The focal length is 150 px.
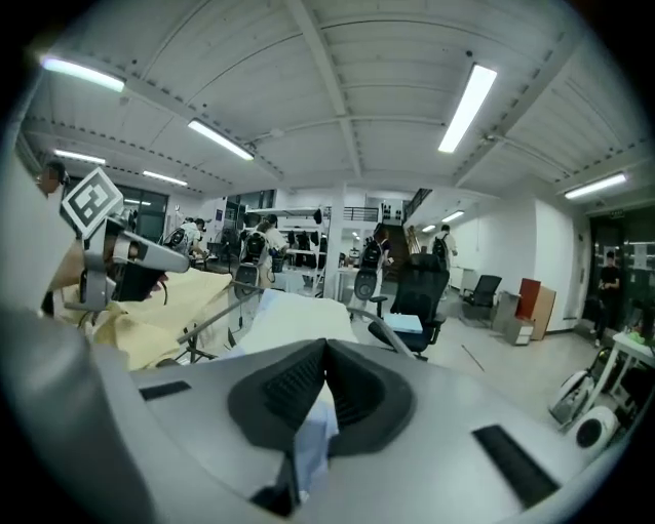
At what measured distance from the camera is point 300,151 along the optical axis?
2.552 m

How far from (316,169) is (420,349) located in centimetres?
371.1

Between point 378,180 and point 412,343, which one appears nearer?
point 412,343

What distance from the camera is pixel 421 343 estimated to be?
0.989 metres

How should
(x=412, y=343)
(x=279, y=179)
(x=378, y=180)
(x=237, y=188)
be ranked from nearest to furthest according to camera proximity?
(x=412, y=343)
(x=378, y=180)
(x=279, y=179)
(x=237, y=188)

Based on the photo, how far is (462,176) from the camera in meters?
2.046

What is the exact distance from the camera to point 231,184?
4.093m

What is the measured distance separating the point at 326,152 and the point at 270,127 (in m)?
1.087

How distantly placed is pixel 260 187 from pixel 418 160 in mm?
3868

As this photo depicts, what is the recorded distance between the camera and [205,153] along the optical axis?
236.8cm

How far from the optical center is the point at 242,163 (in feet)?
9.682

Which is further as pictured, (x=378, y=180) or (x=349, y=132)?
(x=378, y=180)

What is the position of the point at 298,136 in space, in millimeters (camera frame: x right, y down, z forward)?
(-490, -2069, 2132)

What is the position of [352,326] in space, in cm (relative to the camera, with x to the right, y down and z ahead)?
(36.2, 93.9, 212.0)

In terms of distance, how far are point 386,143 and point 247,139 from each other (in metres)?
2.358

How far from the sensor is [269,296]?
0.510m

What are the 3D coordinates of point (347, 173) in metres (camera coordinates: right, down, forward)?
(0.432, -1.938, 3.107)

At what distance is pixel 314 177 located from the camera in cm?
336.1

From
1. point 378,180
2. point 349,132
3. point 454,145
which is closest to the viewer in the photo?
point 454,145

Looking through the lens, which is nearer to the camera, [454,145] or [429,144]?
[454,145]

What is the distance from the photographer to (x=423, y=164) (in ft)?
7.688

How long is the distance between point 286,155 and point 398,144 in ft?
6.853

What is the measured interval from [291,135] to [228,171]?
91.42 inches
